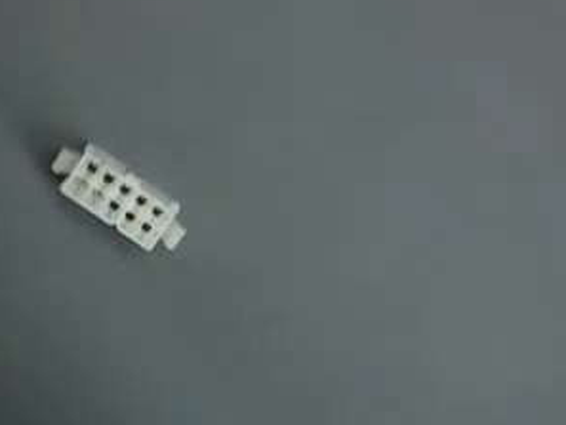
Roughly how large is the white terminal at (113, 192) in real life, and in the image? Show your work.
Actual size ≈ 3.3 cm
Opposite edges: (57, 155), (180, 238)
Apparent size = √((180 − 57)² + (238 − 155)²) = 148 px
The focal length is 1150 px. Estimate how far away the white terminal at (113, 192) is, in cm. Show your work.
Distance from the camera = focal length × actual size ÷ apparent size = 1150 × 3.3 ÷ 148 = 25.6 cm
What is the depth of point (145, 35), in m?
0.26
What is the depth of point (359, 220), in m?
0.27
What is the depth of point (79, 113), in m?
0.26
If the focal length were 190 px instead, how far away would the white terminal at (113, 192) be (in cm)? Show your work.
Distance from the camera = focal length × actual size ÷ apparent size = 190 × 3.3 ÷ 148 = 4.2 cm
